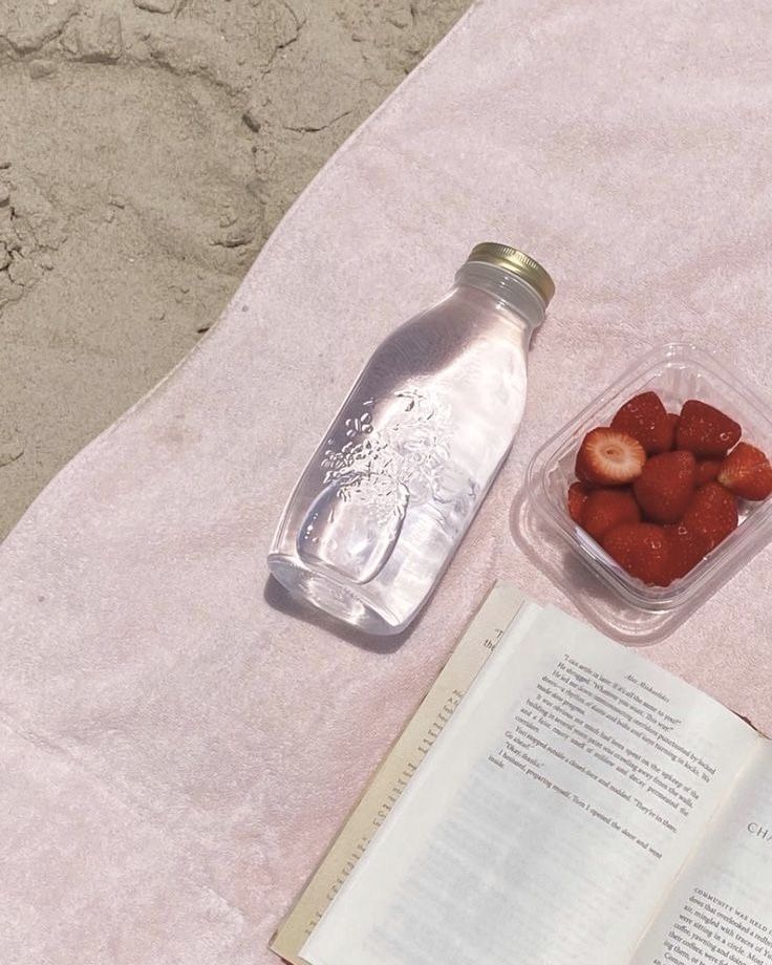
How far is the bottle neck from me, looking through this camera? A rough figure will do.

approximately 76 cm

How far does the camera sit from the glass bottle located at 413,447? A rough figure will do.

approximately 77 cm

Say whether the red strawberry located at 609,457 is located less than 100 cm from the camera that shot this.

yes

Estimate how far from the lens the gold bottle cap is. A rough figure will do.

approximately 75 cm

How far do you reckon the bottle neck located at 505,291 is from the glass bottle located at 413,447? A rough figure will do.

approximately 8 cm

